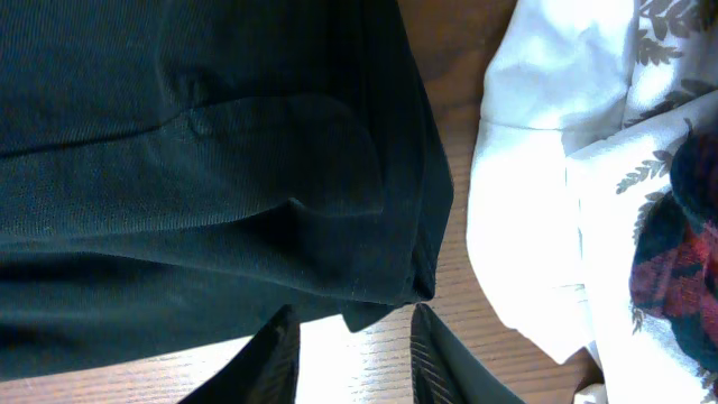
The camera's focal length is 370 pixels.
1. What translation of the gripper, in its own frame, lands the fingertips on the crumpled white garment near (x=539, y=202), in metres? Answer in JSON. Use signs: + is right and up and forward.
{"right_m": 0.071, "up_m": 0.012, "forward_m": 0.057}
